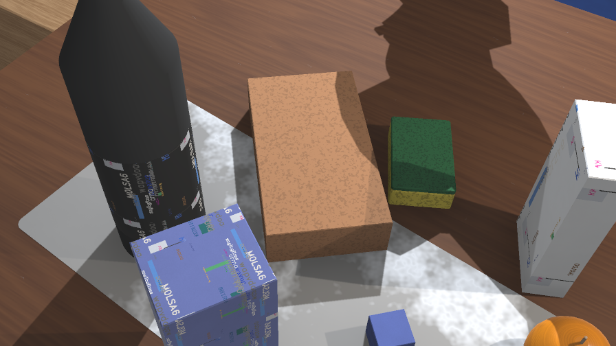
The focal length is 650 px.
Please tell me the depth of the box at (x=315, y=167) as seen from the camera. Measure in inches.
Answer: About 26.1in.
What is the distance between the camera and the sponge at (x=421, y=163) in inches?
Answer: About 27.3in.
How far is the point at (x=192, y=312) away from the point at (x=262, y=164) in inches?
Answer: About 11.2in.
